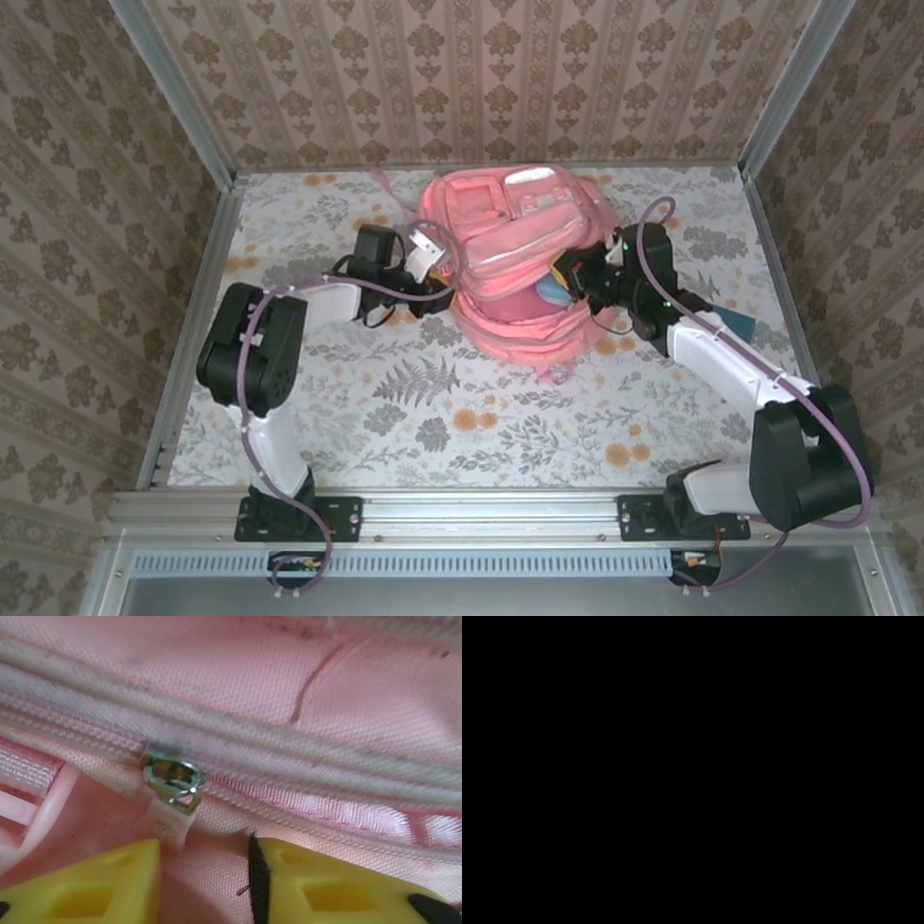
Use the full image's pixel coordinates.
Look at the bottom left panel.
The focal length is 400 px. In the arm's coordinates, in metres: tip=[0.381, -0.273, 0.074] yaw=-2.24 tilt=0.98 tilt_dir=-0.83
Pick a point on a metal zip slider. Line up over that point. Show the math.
Metal zip slider: pixel (174, 775)
Spot straight below the gripper: (205, 857)
Gap right in the picture ≈ -0.011 m
Gap up in the picture ≈ 0.013 m
Picture right, in the arm's axes = (cos(yaw), sin(yaw)) = (cos(-2.24), sin(-2.24)) = (-0.620, -0.784)
Picture up, in the arm's axes = (-sin(yaw), cos(yaw)) = (0.784, -0.620)
Move = gap right × picture right + gap up × picture up = -0.011 × (-0.620, -0.784) + 0.013 × (0.784, -0.620) = (0.017, 0.001) m
Goal = tip + move = (0.381, -0.273) + (0.017, 0.001) = (0.398, -0.272) m
Distance to move = √(0.017² + 0.001²) = 0.017 m
Lined up to begin with (within 0.02 m)? 0.017 < 0.02, so yes
